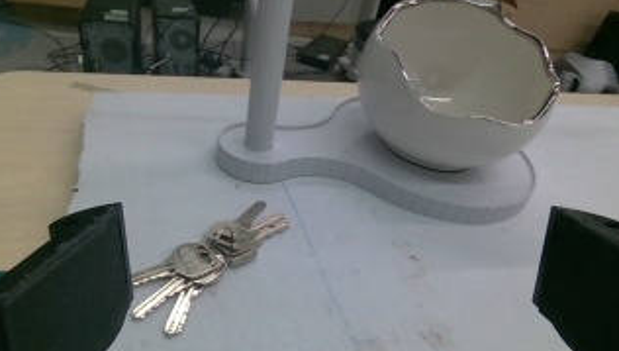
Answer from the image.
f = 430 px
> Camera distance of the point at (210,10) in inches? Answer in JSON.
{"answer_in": 104.9}
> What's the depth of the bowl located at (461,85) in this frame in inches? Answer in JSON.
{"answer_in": 14.3}
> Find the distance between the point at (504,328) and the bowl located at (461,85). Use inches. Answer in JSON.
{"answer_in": 8.2}
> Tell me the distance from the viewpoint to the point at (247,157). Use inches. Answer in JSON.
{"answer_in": 11.3}
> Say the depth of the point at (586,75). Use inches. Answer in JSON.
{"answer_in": 84.2}
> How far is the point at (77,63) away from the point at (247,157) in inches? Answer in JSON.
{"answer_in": 74.8}
